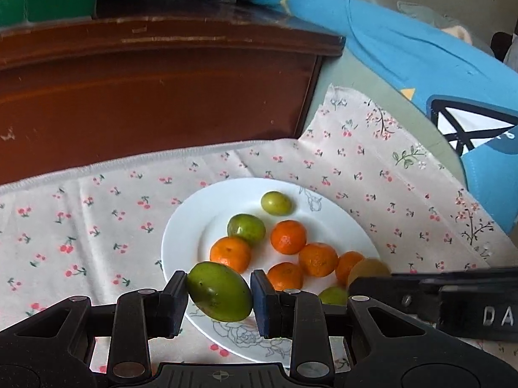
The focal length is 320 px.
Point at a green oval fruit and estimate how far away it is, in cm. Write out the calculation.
Location: (218, 297)
Edge pixels: (190, 271), (250, 314)
Span in pixels = √((250 − 190)² + (314 − 271)²) = 74 px
True span ≈ 3.5 cm
Depth = focal length × true span / span in pixels = 320 × 3.5 / 74 = 15.1 cm
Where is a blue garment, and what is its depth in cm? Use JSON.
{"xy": [452, 92], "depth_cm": 25.2}
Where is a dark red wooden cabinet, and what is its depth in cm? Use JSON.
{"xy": [120, 100], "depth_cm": 28.7}
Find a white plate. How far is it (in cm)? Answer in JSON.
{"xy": [178, 235], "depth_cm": 26.7}
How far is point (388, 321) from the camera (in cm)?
7.9
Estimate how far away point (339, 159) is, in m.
0.407
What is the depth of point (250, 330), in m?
0.212
